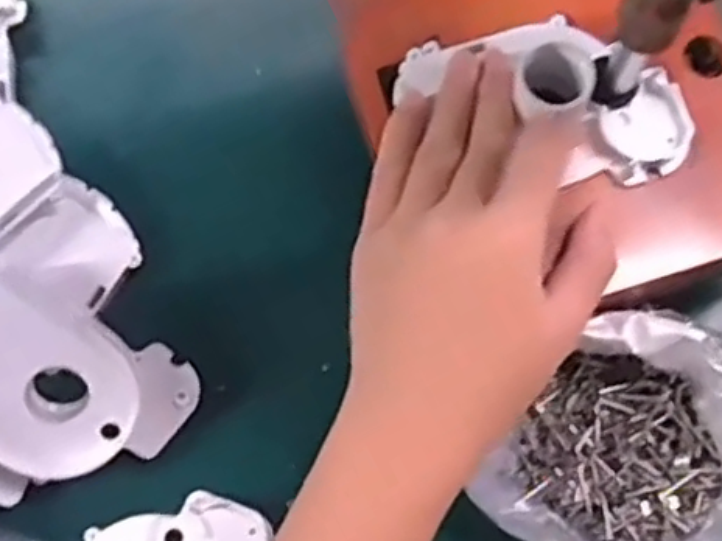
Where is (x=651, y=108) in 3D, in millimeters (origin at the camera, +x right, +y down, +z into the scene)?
(109, -61, 341)

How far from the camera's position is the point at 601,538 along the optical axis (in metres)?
0.347

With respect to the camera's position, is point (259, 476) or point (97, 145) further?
point (97, 145)

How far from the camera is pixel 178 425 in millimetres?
378

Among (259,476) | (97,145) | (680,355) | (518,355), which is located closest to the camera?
(518,355)

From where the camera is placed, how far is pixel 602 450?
354 mm

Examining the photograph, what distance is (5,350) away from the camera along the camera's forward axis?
365 millimetres

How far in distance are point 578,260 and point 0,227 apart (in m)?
0.236

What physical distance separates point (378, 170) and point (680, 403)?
15.1 centimetres

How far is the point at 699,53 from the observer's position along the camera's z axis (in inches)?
14.04

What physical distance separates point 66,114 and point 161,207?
62 millimetres

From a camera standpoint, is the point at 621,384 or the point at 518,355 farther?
the point at 621,384

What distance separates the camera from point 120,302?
0.400 m

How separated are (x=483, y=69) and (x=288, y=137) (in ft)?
0.398

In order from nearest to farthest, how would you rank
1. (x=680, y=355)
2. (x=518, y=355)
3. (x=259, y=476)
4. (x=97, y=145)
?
(x=518, y=355) < (x=680, y=355) < (x=259, y=476) < (x=97, y=145)

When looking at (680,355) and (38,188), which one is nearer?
(680,355)

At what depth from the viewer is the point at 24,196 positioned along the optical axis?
0.397 meters

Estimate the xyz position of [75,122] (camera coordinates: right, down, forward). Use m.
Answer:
(-0.128, -0.066, 0.425)

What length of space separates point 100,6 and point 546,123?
0.789 ft

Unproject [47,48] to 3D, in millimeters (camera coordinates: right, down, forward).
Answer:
(-142, -101, 434)

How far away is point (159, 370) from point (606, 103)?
204 millimetres

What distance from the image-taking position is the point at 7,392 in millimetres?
367

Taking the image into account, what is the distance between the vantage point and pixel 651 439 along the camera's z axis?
0.352m
